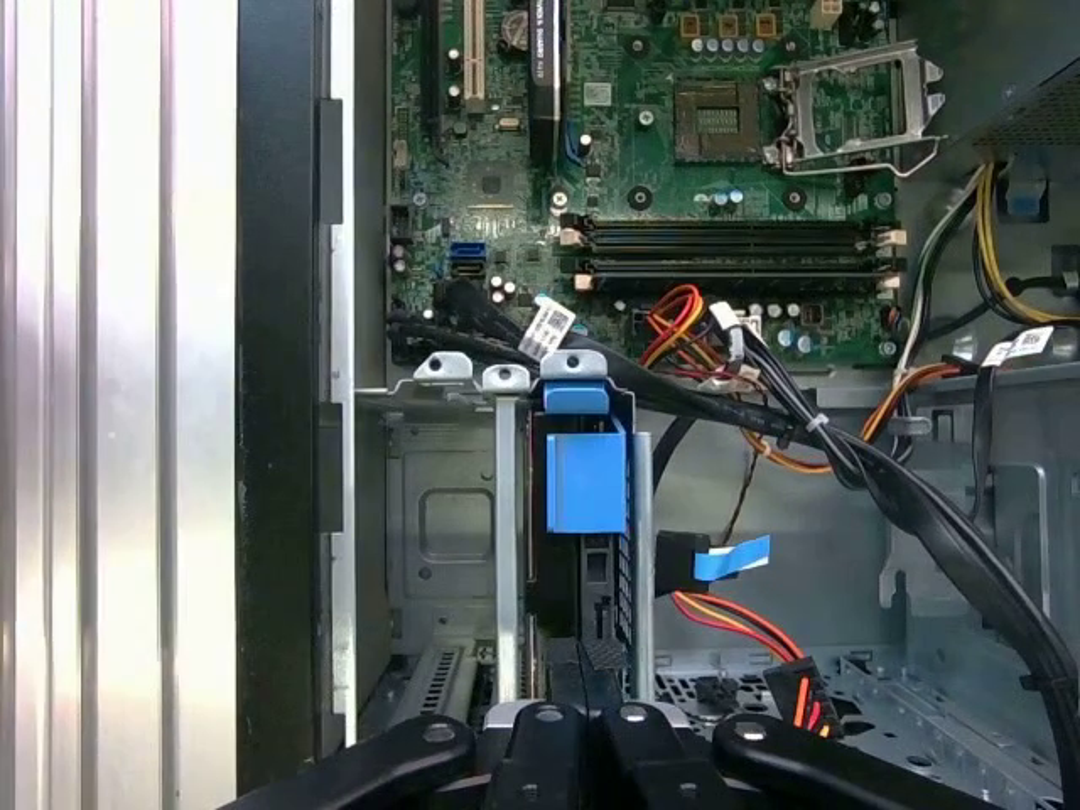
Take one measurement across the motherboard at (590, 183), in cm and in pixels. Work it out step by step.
True size ≈ 24.2 cm
Edge pixels: (390, 183), (893, 183)
Apparent size = 893 − 390 = 503 px
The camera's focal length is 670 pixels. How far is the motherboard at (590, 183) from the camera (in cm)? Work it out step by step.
Depth = focal length × true size ÷ apparent size = 670 × 24.2 ÷ 503 = 32.2 cm
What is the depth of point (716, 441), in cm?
33.5
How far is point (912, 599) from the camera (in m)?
0.276
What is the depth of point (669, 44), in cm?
32.3
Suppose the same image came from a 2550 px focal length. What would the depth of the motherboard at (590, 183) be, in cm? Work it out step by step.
Depth = focal length × true size ÷ apparent size = 2550 × 24.2 ÷ 503 = 122.7 cm
